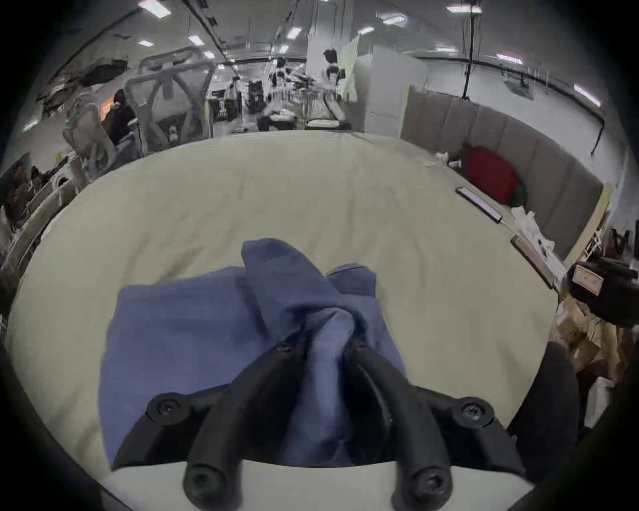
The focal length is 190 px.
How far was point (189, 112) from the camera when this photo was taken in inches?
26.58

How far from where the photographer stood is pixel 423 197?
34.5cm

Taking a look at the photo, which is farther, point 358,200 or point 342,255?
point 358,200

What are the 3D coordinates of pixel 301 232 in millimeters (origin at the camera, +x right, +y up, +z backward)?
(-22, 28, -221)

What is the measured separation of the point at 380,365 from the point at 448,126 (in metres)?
1.05

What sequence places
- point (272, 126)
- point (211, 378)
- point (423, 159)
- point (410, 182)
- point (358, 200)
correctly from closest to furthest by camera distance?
1. point (211, 378)
2. point (358, 200)
3. point (410, 182)
4. point (423, 159)
5. point (272, 126)

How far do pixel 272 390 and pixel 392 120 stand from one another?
3533 mm

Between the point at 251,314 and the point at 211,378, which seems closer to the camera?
the point at 211,378

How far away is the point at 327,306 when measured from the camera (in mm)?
118

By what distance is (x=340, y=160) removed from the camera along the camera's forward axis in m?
0.44

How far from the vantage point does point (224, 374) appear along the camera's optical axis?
0.336 ft

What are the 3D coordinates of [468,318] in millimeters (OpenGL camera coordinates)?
(157, -66, -154)

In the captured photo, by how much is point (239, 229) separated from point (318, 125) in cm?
282.8

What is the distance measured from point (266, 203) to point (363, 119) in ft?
10.51

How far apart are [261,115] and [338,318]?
3.83 m

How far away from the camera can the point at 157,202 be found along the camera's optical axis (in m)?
0.26

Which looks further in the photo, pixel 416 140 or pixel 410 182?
pixel 416 140

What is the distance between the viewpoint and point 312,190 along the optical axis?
30.4 centimetres

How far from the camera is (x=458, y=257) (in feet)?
0.73

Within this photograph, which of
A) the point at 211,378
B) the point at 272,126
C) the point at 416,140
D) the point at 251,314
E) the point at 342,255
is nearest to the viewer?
the point at 211,378

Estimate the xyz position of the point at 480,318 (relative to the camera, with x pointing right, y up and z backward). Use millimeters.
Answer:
(178, -70, -154)

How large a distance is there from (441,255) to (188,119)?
1260 mm

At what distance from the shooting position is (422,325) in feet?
0.49
